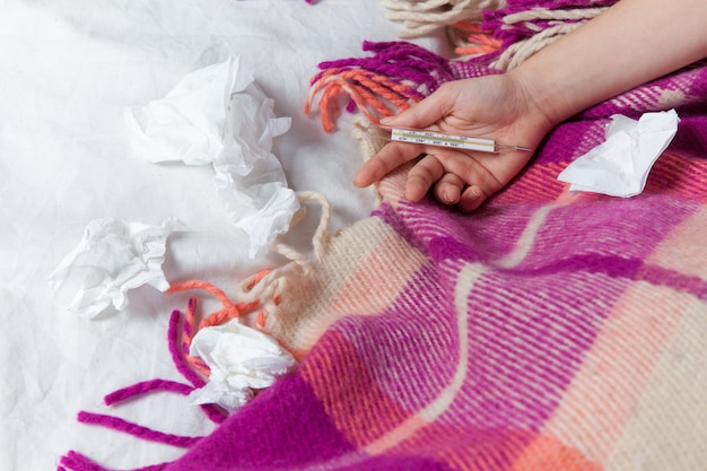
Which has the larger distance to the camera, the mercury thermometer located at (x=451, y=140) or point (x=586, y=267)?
The mercury thermometer located at (x=451, y=140) is the farther one.

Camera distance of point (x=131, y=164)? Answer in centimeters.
The depth is 95.0 centimetres.

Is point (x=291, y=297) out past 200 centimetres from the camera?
No.

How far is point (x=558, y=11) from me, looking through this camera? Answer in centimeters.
Around 101.3 centimetres.

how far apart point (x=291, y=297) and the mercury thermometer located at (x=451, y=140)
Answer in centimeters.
The distance is about 20.0 centimetres.

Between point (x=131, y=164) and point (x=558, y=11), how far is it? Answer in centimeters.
approx 40.4 centimetres

